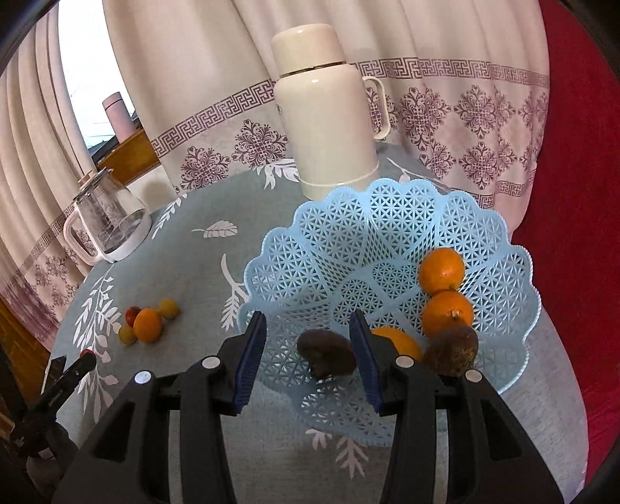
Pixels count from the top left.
Distance from point (249, 183) to point (242, 202) in cm? Roughly is fine. Return JSON.
Answer: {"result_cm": 7}
Figure out whether point (183, 125) or point (417, 280) is nearer the camera. Return JSON.
Answer: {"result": "point (417, 280)"}
Between point (417, 280) and point (170, 385), what's the distance in cm? Roughly is fine. Return JSON.
Answer: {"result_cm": 20}
ok so point (170, 385) and point (241, 187), which one is further away from the camera in this shot
Return JSON.
Answer: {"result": "point (241, 187)"}
Quick one: depth of point (432, 331) in cm? Roughly is fine. Return JSON.
Answer: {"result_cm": 14}
Judging from the image, how far is point (241, 187) from point (183, 125) in cm? Roughly is fine. Return JSON.
Answer: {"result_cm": 24}
